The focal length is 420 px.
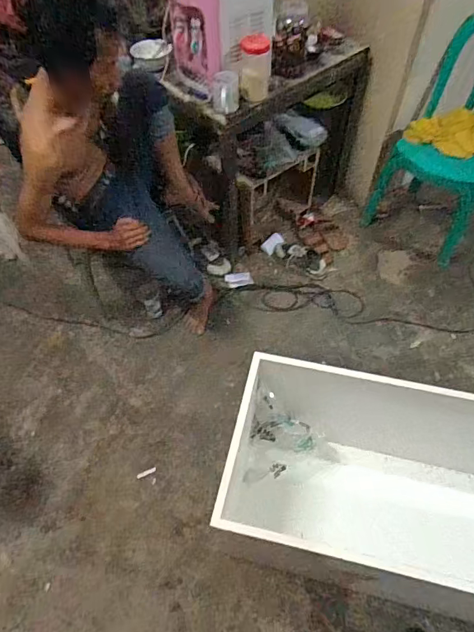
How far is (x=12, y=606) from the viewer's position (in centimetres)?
116.8

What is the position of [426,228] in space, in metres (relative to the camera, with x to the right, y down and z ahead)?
(0.832, -0.382, 1.841)

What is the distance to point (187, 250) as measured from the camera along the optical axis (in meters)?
1.670

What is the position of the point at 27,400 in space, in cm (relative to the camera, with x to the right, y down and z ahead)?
(-76.6, 31.0, 153.1)

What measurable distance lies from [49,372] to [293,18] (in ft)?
4.828

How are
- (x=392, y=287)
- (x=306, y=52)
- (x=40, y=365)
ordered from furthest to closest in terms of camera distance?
(x=392, y=287)
(x=40, y=365)
(x=306, y=52)

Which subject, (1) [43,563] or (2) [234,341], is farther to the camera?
(2) [234,341]

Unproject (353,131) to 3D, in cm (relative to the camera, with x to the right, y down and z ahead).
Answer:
(49.7, -79.0, 179.5)

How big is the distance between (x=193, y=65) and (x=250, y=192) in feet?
1.575

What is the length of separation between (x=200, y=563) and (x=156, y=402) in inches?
20.90

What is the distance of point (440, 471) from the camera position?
137.9 centimetres

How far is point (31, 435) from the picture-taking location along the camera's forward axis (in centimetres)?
144.5

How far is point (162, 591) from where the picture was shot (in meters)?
1.197

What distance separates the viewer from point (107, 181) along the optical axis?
53.25 inches

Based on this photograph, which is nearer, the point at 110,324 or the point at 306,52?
the point at 306,52

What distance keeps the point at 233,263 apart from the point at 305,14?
915 millimetres

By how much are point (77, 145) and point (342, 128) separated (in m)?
1.105

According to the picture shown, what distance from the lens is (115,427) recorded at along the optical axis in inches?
57.61

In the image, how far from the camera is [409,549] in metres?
1.348

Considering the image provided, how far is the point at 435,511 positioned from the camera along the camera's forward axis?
4.488ft

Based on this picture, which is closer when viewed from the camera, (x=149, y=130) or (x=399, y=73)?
(x=149, y=130)

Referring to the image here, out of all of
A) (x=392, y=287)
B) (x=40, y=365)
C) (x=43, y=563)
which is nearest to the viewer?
(x=43, y=563)

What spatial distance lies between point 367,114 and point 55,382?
1636 millimetres
